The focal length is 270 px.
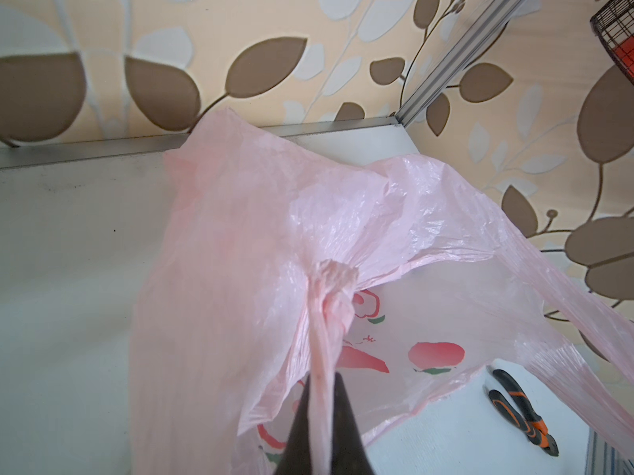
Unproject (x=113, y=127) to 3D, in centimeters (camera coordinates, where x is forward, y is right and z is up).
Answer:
(29.5, -21.9, 11.2)

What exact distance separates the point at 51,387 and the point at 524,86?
75.8 cm

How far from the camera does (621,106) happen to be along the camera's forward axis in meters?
0.409

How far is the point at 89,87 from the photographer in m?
0.251

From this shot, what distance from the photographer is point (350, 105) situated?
507 millimetres

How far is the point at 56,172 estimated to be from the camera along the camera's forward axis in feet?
0.837

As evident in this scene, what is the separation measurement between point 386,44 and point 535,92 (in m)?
0.312

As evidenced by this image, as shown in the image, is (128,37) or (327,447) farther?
(128,37)

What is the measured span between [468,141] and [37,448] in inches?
29.56

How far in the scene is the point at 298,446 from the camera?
6.3 centimetres

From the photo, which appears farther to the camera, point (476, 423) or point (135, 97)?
point (476, 423)

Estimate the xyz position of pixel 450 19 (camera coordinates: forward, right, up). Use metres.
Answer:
(0.446, 0.231, 0.352)

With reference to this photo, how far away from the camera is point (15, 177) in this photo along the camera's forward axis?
0.785ft

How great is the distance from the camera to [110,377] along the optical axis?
0.215m

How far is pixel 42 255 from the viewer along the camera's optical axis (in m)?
0.226

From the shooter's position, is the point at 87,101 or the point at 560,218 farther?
the point at 560,218

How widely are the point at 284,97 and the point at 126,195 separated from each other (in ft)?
0.799

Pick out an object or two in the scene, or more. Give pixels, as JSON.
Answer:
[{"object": "crinkly translucent pink plastic bag", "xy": [358, 230]}]
